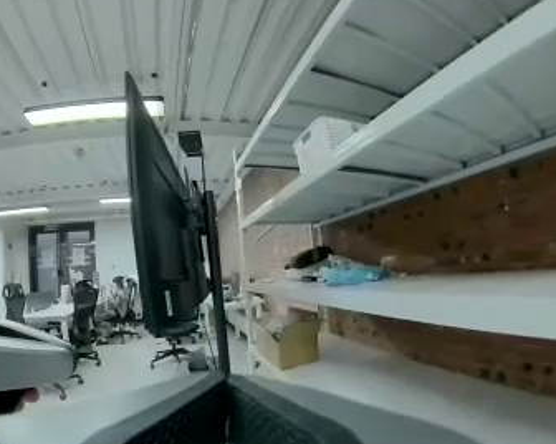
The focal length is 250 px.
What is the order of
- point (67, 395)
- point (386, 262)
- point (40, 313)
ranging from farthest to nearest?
point (40, 313) → point (67, 395) → point (386, 262)

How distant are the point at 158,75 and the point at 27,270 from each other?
4.994 meters

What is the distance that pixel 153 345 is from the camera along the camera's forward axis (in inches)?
127.14

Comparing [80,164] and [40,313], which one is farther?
[80,164]

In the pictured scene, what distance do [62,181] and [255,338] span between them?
13.885 ft

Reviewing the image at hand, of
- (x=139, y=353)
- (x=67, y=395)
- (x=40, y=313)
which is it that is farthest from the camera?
(x=139, y=353)

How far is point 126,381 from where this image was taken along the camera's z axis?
6.315 feet

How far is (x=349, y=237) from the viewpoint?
65.15 inches

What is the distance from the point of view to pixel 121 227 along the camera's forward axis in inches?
168.97

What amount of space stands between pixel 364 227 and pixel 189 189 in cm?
106.3

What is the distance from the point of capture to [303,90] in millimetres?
1033

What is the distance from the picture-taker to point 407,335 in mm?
1184

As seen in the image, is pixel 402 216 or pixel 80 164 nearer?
pixel 402 216

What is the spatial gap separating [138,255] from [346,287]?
0.699 meters

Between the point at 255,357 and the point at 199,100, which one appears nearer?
the point at 255,357

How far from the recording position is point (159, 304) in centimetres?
50.9

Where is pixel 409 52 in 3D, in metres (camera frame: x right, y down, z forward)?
(0.519, -0.657, 0.855)

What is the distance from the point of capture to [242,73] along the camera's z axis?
215.2 centimetres

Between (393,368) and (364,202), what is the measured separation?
0.863m

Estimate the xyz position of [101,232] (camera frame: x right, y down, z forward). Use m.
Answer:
(-3.421, 0.133, 4.147)

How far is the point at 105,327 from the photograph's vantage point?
3.463 metres

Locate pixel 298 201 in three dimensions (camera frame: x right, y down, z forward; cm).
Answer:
(9.5, -9.5, 115.5)

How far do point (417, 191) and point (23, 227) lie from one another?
6508 millimetres
